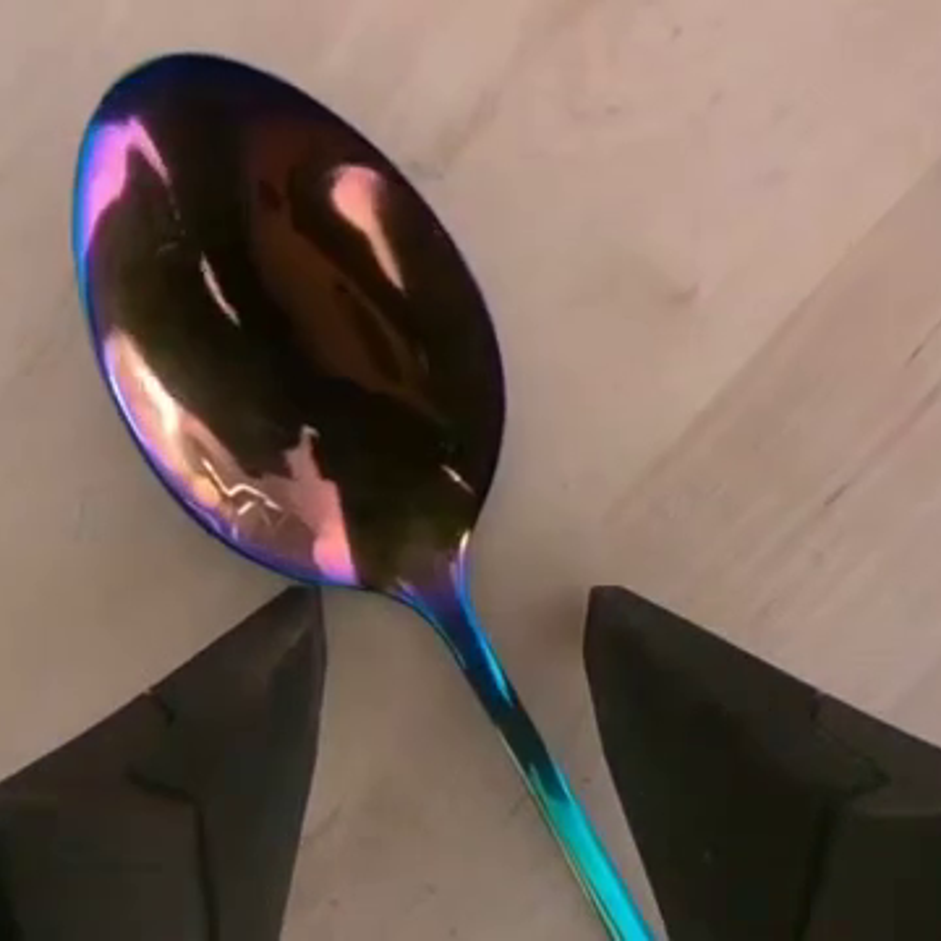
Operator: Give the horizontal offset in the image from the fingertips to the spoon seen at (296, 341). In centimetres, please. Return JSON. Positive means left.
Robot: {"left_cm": 1.9}
